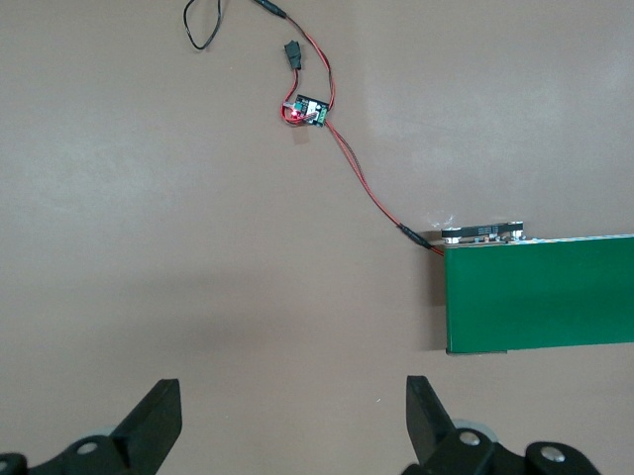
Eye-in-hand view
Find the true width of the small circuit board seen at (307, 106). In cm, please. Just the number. 4.8
